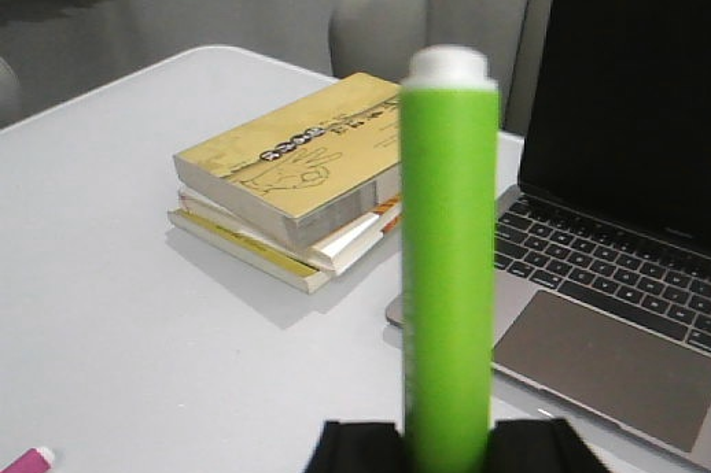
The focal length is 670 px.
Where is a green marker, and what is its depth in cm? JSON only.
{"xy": [449, 100], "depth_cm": 8.6}
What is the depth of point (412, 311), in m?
0.097
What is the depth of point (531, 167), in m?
0.598
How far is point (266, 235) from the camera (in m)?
0.512
